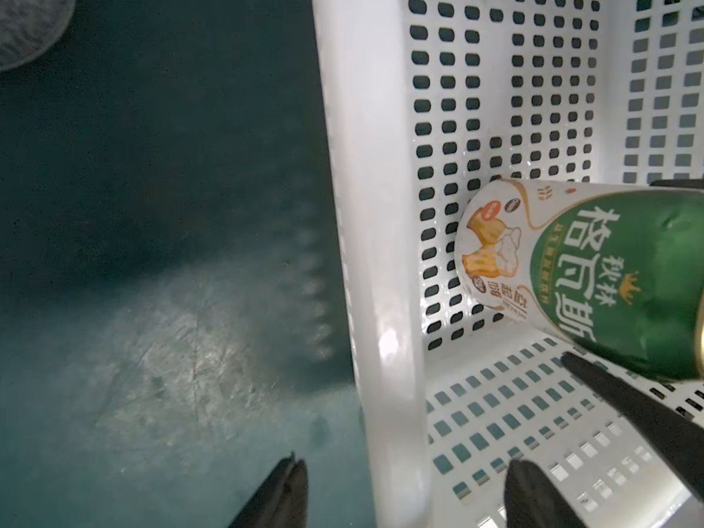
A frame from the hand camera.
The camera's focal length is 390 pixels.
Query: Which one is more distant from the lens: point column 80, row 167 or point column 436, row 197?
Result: Point column 436, row 197
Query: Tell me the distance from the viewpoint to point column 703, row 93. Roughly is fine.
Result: 0.19 m
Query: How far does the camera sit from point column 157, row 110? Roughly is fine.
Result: 0.14 m
